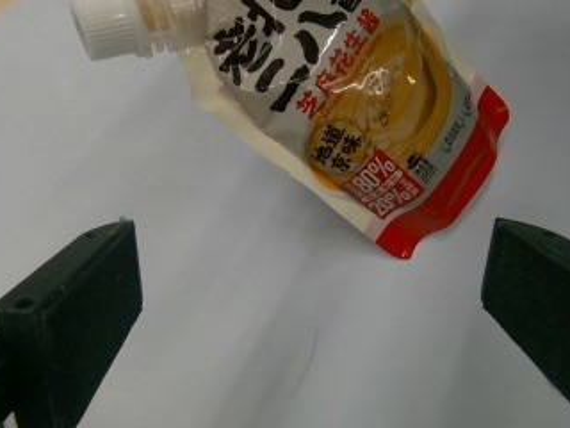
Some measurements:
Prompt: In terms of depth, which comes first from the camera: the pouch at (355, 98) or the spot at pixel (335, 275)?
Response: the pouch at (355, 98)

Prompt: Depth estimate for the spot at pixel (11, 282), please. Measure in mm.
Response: around 207 mm

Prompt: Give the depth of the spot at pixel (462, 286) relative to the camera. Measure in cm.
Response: around 18.3 cm

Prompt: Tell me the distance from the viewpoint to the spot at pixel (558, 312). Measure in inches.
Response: around 3.0 in

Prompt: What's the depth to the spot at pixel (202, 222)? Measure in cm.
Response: around 21.2 cm

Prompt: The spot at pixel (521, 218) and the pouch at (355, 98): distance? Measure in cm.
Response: around 11.2 cm

